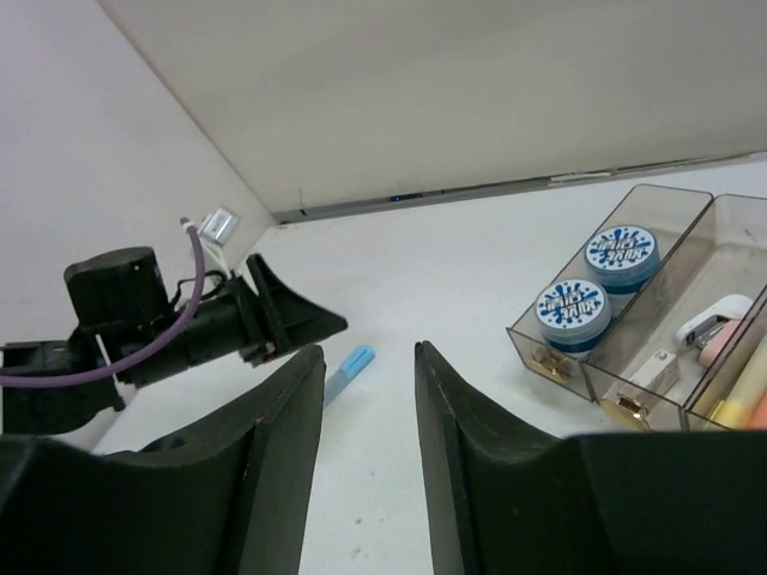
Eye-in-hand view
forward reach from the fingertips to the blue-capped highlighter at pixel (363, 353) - 0.24 m
